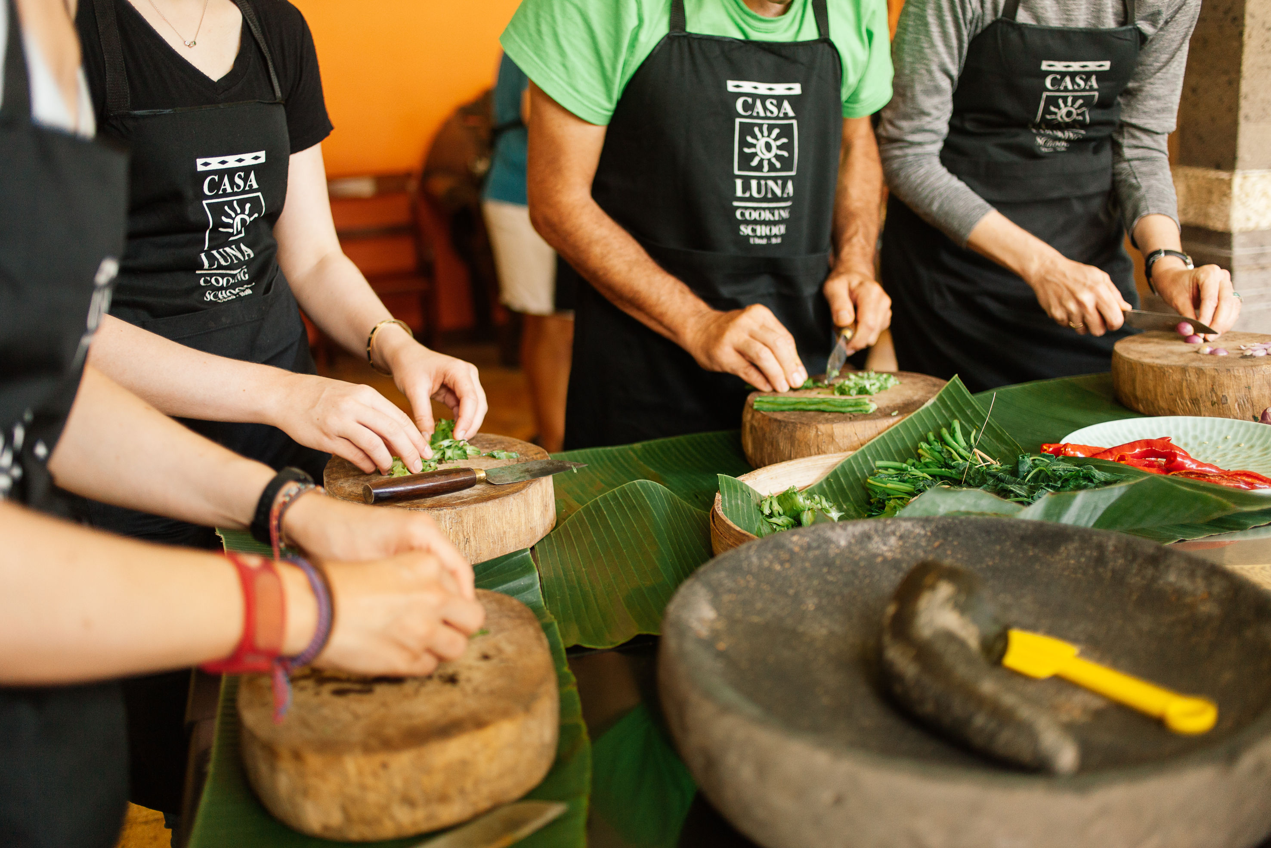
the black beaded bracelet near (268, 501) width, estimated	10 millimeters
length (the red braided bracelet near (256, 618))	72 millimeters
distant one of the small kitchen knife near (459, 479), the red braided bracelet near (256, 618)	the small kitchen knife
